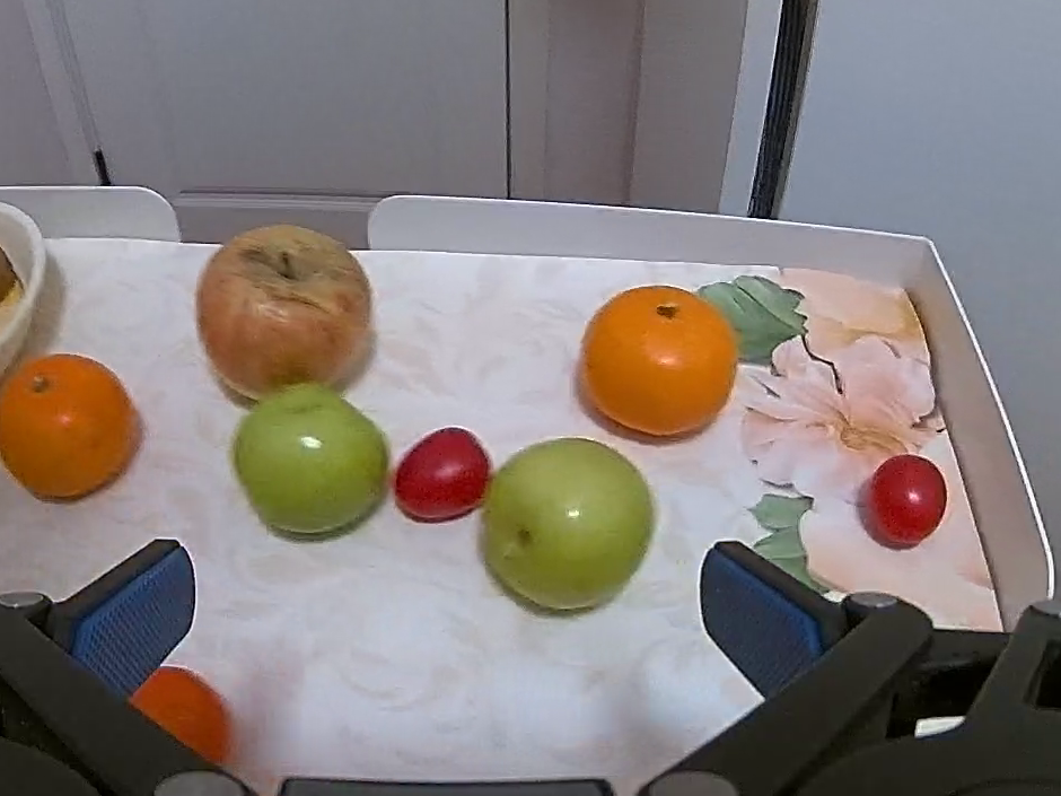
From the viewpoint of someone facing the lens, which side is the big orange seen at (66,426) on when compared to the big apple seen at (282,309), left or right?
A: left B: right
B
In which direction, rightward or leftward from the camera, would a sideways sweep of the green apple seen at (310,460) bring it into contact with the big orange seen at (66,426)?
A: rightward B: leftward
B
